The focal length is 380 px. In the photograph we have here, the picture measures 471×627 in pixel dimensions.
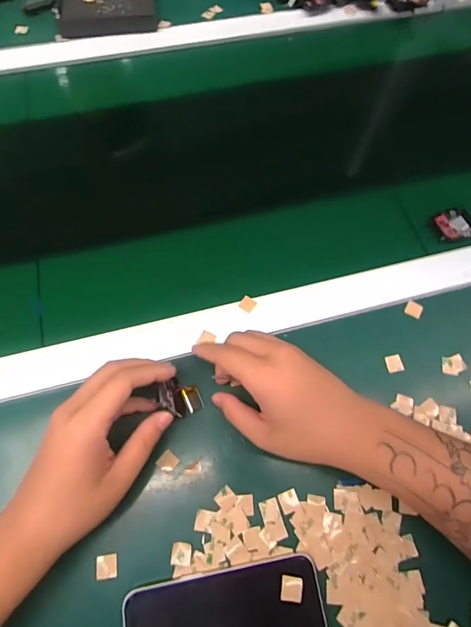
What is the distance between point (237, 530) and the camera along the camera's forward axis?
1.032 ft

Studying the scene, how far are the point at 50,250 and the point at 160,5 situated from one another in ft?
1.407

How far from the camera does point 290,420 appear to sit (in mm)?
280

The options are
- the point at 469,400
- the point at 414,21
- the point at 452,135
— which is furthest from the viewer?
the point at 452,135

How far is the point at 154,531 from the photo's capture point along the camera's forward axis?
0.312 metres

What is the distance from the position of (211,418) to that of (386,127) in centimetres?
74.5

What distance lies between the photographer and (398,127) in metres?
0.784

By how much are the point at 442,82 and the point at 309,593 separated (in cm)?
84.2

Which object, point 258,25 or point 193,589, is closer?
point 193,589

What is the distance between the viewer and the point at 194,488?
323 mm

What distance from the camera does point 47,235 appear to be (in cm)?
65.1

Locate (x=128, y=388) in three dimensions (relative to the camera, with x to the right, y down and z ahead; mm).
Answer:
(-77, 54, 276)

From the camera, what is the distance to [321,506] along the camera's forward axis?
0.321 metres

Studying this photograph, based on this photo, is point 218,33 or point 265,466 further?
point 218,33

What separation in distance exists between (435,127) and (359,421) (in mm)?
704

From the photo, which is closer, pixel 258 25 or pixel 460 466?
pixel 460 466

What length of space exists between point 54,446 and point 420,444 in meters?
0.257

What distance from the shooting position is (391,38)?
649mm

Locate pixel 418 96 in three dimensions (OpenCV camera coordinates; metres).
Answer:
(0.365, -0.433, 0.736)

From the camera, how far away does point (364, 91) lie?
766mm

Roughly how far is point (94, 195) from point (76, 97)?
0.646ft

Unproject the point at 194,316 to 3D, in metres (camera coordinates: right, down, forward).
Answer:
(-0.041, 0.003, 0.375)

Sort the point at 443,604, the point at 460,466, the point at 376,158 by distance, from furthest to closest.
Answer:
1. the point at 376,158
2. the point at 443,604
3. the point at 460,466
